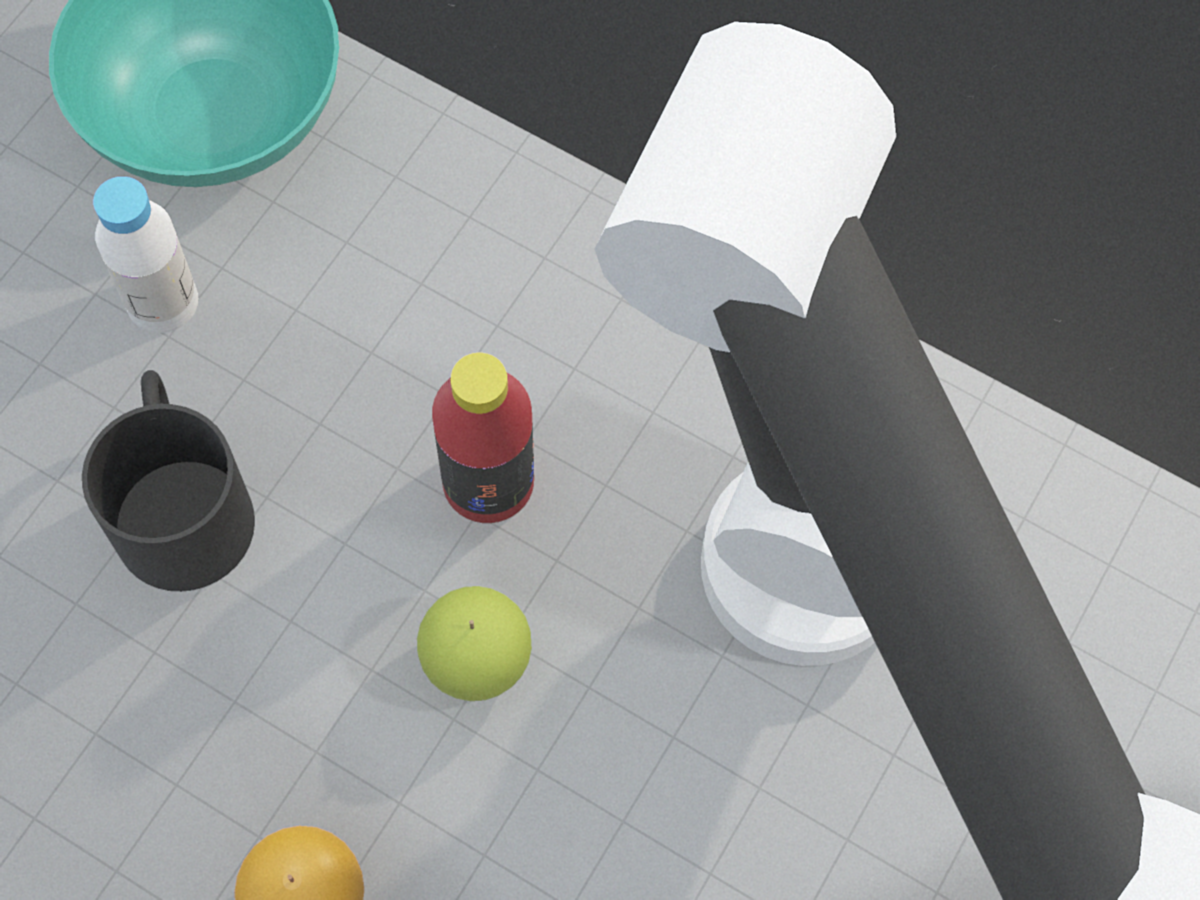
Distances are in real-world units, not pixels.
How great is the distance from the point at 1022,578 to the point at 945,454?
0.194 feet

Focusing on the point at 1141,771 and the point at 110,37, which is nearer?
the point at 1141,771

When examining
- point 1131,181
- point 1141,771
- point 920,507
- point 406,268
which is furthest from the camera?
point 1131,181

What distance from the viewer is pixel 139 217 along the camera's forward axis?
1.083 metres

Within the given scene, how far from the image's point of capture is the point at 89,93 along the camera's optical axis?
1.222 m

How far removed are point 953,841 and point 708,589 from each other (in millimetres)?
198

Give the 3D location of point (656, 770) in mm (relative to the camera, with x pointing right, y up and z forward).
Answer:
(32, -182, 1089)

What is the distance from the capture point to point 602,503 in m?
1.152

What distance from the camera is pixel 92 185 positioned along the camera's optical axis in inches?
48.42

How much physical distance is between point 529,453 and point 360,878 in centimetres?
25.3

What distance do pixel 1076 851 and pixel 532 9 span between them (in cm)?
168.4

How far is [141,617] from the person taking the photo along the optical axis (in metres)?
1.118

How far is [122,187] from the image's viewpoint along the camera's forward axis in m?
1.087

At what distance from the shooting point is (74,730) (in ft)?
3.581

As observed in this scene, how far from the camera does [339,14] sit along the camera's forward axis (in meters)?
2.265

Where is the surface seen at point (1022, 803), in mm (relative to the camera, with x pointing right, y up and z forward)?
(168, -140, 759)

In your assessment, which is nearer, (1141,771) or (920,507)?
(920,507)
